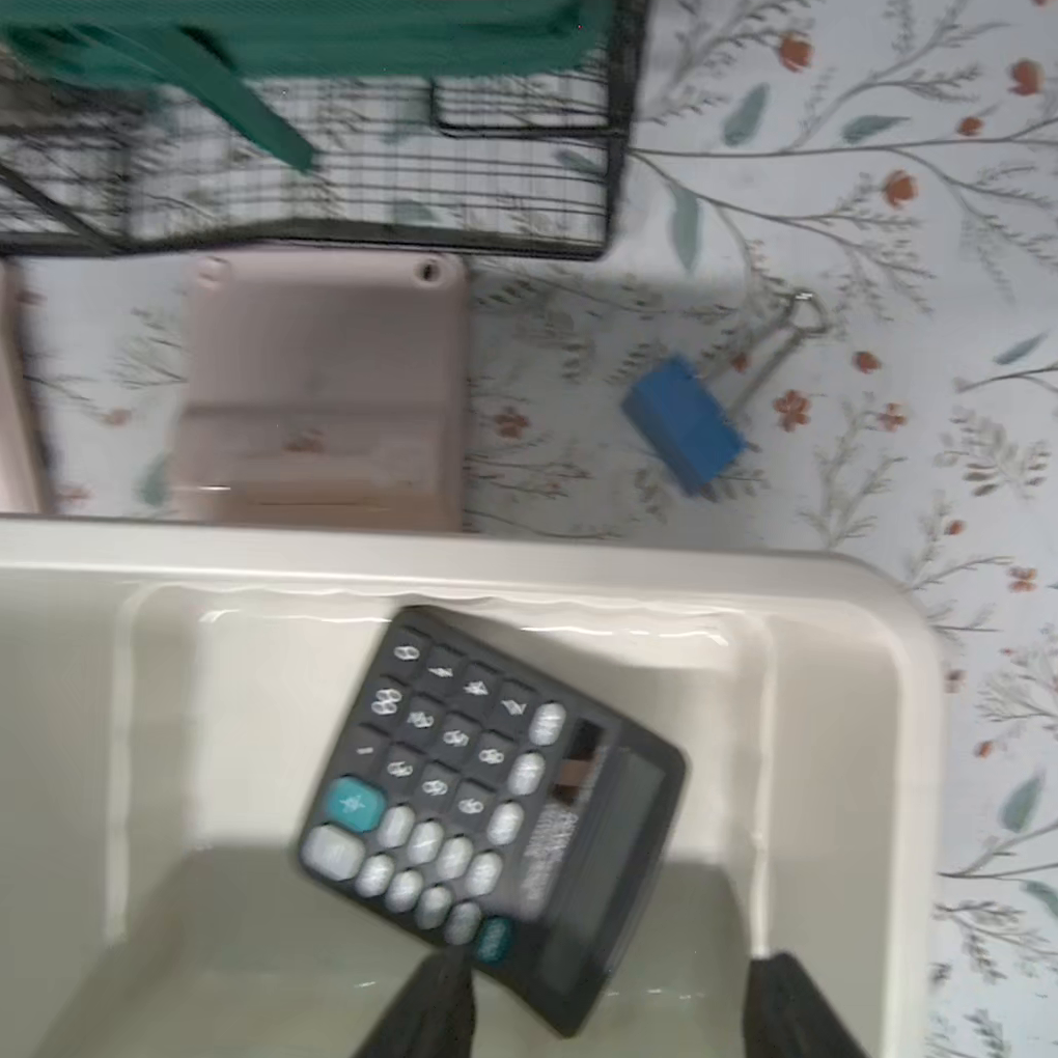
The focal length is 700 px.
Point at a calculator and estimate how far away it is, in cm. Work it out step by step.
Location: (496, 797)
Opposite edges: (340, 732), (643, 903)
Span in pixels = sqrt((643 - 340)^2 + (903 - 732)^2) = 348 px
Actual span: about 14.3 cm
Distance from the camera = focal length * actual span / span in pixels = 700 * 14.3 / 348 = 28.8 cm
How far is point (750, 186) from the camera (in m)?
0.318
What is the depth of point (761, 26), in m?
0.317
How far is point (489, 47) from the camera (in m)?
0.211
